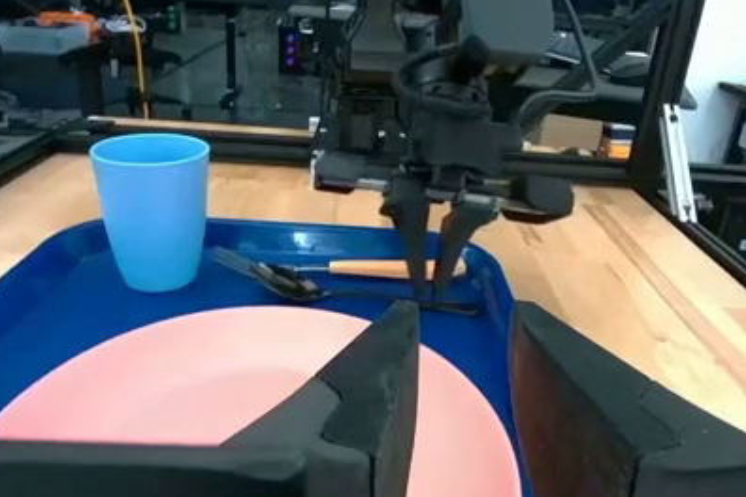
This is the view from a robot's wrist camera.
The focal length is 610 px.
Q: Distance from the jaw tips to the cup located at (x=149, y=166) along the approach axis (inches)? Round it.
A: Approx. 12 inches.
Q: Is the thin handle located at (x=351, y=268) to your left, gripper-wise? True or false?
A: True
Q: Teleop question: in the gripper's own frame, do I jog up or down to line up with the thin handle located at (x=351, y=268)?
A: Move the gripper down.
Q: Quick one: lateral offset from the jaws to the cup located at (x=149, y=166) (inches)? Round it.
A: Estimate: 7 inches left.
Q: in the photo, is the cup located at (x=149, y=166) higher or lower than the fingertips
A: The cup located at (x=149, y=166) is higher in the photo.
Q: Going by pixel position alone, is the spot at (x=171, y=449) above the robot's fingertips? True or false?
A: False.
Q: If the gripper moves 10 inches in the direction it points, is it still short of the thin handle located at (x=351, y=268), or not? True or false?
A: True
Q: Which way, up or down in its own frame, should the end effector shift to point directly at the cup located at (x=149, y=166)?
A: It's down in the gripper's frame.
